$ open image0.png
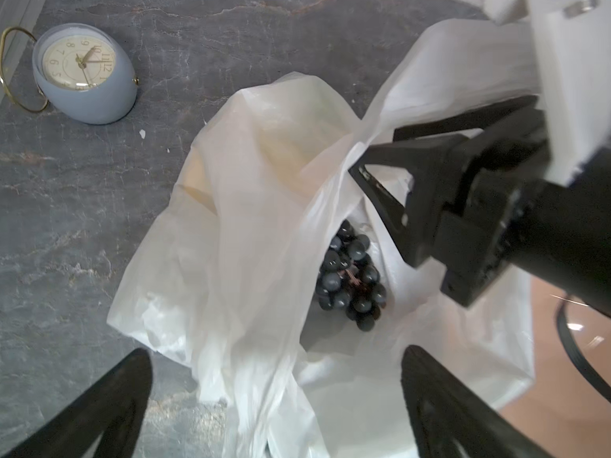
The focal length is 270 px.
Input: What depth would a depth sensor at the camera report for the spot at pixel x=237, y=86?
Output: The image puts the spot at pixel x=237, y=86 at a depth of 31.7 cm.
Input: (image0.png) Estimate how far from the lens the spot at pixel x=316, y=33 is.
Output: The estimated depth of the spot at pixel x=316, y=33 from the camera is 35.7 cm.
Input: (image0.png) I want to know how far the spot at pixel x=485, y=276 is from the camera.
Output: The range from the camera to the spot at pixel x=485, y=276 is 12.9 cm.
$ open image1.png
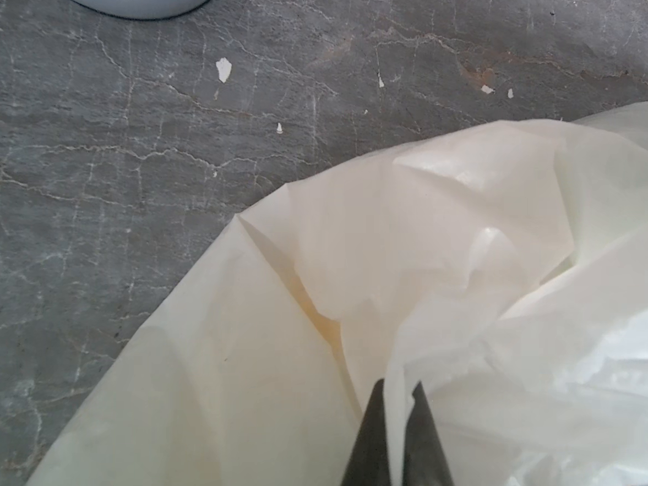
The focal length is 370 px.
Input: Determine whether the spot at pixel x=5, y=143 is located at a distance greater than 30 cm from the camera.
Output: No
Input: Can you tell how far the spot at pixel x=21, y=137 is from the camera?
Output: In camera coordinates, the spot at pixel x=21, y=137 has a depth of 16.2 cm.
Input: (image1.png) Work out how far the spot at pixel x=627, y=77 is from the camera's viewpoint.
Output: The distance from the camera to the spot at pixel x=627, y=77 comes out to 18.3 cm.
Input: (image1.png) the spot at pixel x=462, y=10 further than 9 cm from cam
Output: Yes
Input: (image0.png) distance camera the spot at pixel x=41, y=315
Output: The camera sees the spot at pixel x=41, y=315 at a depth of 23.5 cm.
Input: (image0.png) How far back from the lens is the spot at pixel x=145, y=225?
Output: The distance from the camera to the spot at pixel x=145, y=225 is 27.0 cm.
